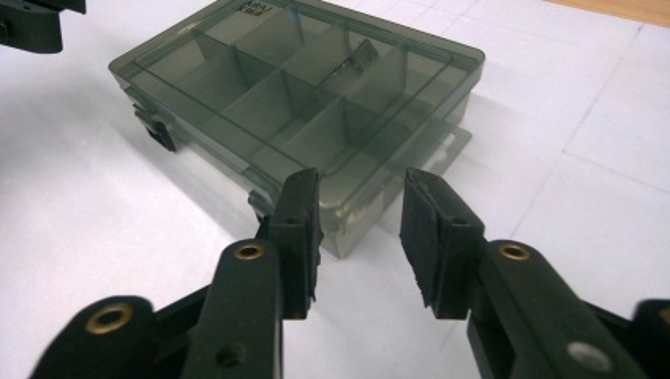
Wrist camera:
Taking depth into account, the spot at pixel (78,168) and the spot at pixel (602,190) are 32.9cm apart.
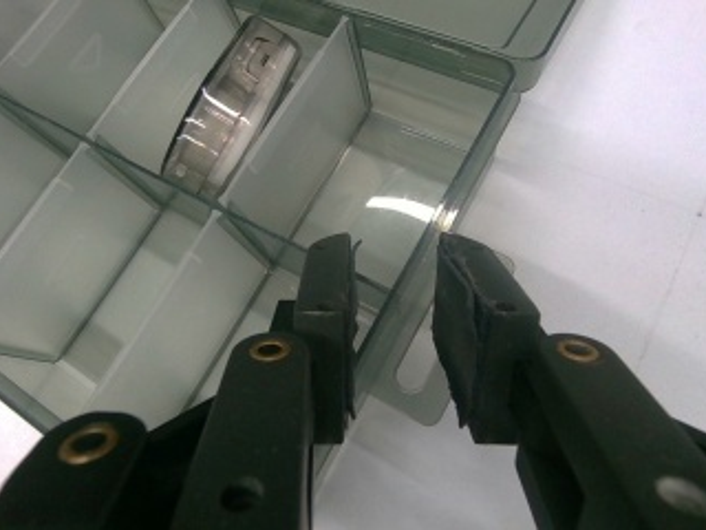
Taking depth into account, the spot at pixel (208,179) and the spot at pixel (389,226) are 5.7cm apart.
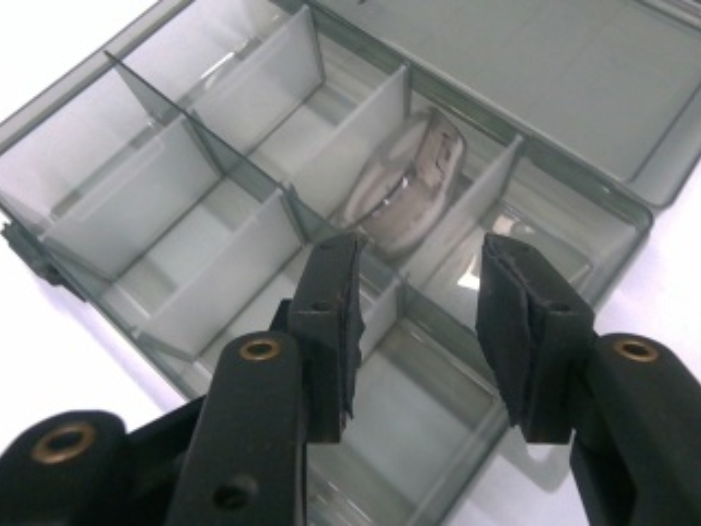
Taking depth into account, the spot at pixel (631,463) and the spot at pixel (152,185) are 16.9cm apart.
